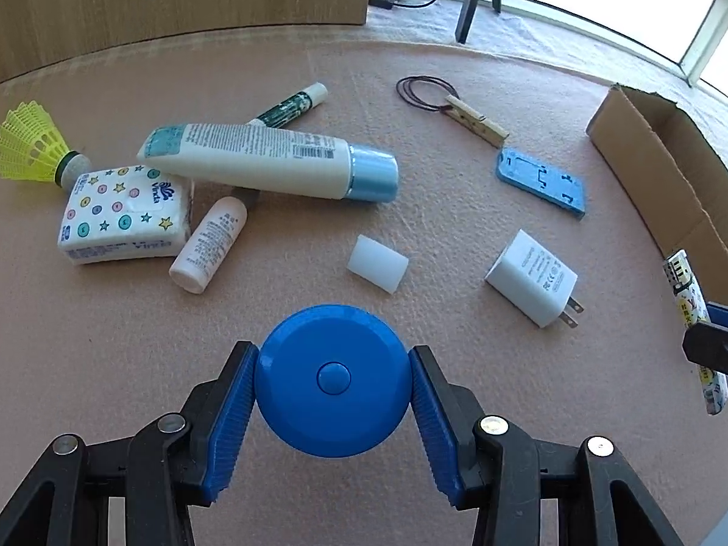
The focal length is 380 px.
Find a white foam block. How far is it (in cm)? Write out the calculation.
Location: (378, 262)
Endpoints: (351, 251), (402, 277)
Size in pixels = √((402 - 351)² + (277 - 251)²) = 57 px
Actual size ≈ 2.9 cm
Depth = focal length · actual size / size in pixels = 380 · 2.9 / 57 = 19.3 cm
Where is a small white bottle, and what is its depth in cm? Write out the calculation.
Location: (209, 244)
Endpoints: (197, 226), (231, 247)
Size in pixels = √((231 - 197)² + (247 - 226)²) = 40 px
Actual size ≈ 2.0 cm
Depth = focal length · actual size / size in pixels = 380 · 2.0 / 40 = 19.0 cm
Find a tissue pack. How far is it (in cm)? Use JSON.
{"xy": [127, 215], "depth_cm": 17.1}
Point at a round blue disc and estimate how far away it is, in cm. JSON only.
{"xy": [332, 379], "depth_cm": 10.7}
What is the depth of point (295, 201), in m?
0.220
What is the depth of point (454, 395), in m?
0.090
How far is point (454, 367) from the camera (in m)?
0.176
